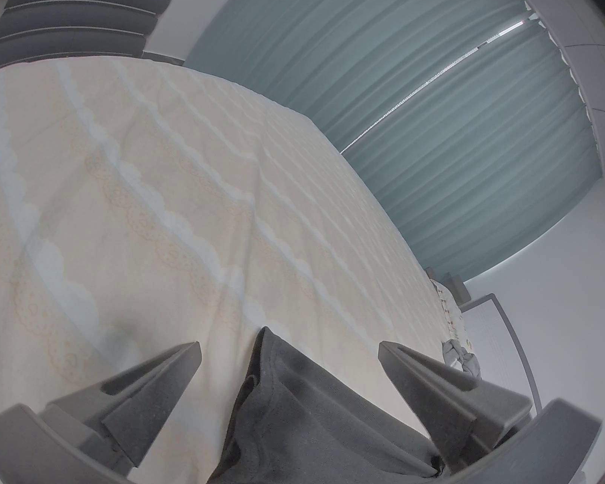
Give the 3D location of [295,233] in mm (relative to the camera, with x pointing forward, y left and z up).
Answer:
(227, 8, 9)

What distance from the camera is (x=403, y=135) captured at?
122.0 cm

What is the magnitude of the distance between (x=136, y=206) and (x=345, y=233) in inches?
12.46

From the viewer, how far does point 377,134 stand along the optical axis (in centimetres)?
127.4

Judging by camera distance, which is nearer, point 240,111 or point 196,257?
point 196,257

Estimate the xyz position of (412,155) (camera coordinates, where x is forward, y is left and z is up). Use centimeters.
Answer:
(127.2, -81.6, 63.8)

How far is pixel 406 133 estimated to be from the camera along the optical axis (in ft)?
3.965

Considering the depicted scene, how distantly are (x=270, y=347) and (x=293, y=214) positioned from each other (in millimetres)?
167

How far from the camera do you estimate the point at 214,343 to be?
0.096 m

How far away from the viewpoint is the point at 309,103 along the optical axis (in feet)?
4.217

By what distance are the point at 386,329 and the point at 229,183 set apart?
0.304 m

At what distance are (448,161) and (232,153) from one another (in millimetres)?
1611

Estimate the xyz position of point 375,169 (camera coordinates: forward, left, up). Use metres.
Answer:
(1.406, -0.559, 0.552)

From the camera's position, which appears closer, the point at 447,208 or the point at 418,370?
the point at 418,370

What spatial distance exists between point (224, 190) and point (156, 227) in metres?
0.082

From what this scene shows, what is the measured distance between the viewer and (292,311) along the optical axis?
158mm

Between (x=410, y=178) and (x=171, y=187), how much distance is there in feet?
5.277

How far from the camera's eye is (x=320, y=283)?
0.211 meters

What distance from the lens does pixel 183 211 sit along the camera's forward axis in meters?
0.128

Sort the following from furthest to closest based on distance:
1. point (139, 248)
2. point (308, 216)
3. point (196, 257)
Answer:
point (308, 216), point (196, 257), point (139, 248)

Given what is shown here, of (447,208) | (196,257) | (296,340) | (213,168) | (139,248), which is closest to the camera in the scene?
(139,248)

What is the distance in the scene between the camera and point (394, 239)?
81.6 cm
